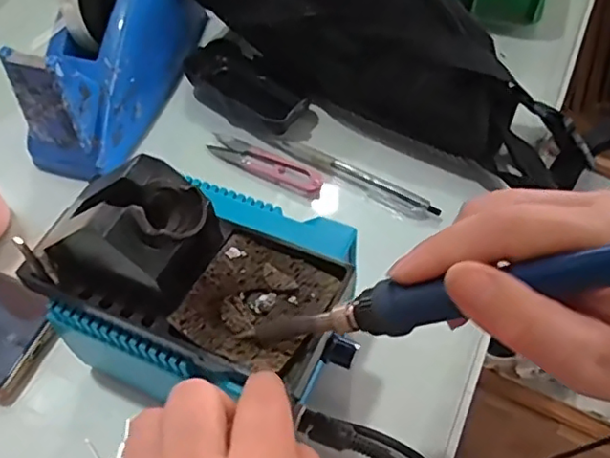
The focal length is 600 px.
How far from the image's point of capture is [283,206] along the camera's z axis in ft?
1.528

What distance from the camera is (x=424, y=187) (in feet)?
1.518

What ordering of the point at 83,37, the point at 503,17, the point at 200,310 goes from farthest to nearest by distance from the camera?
1. the point at 503,17
2. the point at 83,37
3. the point at 200,310

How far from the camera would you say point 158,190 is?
26.2 centimetres

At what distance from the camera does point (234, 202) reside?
0.346 metres

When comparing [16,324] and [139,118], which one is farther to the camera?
[139,118]

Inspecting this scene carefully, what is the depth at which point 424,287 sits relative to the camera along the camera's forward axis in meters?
0.225

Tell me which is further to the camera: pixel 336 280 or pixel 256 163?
pixel 256 163

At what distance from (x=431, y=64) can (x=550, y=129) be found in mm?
118

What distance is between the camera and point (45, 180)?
1.516 ft

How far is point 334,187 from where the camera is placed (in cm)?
46.5

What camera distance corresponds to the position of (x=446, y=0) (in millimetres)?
431

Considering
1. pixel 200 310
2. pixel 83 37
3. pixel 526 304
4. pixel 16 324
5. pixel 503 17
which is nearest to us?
pixel 526 304

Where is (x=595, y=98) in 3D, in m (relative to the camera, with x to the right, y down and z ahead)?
(0.663, -0.295, 1.418)

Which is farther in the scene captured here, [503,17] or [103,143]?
[503,17]

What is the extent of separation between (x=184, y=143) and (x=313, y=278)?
0.231 metres

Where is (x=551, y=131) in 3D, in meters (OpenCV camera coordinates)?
(0.195, -0.076, 0.487)

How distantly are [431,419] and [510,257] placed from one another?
0.185m

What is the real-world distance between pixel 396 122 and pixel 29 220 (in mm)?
292

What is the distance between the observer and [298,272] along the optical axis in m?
0.303

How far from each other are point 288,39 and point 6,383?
0.324 m

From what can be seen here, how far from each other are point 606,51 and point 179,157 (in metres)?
1.069

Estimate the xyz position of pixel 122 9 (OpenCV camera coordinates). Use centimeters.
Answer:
(-13.3, -15.9, 44.5)
